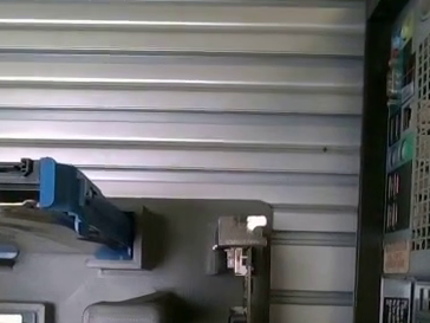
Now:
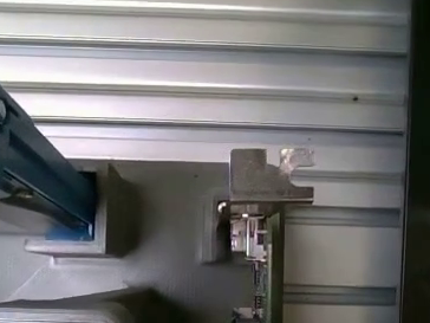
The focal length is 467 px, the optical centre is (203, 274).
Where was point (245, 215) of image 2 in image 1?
[233, 246]
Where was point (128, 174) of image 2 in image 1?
[155, 209]
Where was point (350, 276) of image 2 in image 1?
[320, 283]
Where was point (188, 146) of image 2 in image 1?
[199, 186]
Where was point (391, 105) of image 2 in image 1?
[351, 154]
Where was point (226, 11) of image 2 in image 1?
[227, 85]
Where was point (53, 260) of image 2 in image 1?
[101, 272]
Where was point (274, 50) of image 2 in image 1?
[264, 114]
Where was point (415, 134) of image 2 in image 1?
[365, 180]
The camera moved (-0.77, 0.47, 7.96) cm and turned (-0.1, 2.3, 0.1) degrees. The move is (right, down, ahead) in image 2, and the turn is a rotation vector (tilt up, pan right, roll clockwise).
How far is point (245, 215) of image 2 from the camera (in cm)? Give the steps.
Match in image 1: (233, 246)
Lens distortion: small
Corrected for the turn = (233, 246) rotated by (0.1, -2.3, -0.1) degrees = (214, 245)
Shift in x = 214 − 245 = -31 px
Pixels from centre = 214 − 203 = 11 px
Depth = (focal length × move right − pixels from centre × move ahead) ÷ shift = (467 × (-0.77) − 11 × 7.96) ÷ (-31) = (-359.59 − 87.56) ÷ (-31) = -447.15 ÷ (-31) = 14.4 cm
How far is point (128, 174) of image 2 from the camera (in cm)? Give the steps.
Match in image 1: (155, 209)
Lens distortion: small
Corrected for the turn = (155, 209) rotated by (0.1, -2.3, -0.1) degrees = (136, 208)
Shift in y = 208 − 174 = 34 px
Pixels from centre = 208 − 274 = -66 px
Depth = (focal length × move down − pixels from centre × move ahead) ÷ shift = (467 × 0.47 − (-66) × 7.96) ÷ 34 = (219.49 − (-525.36)) ÷ 34 = 744.85 ÷ 34 = 21.9 cm
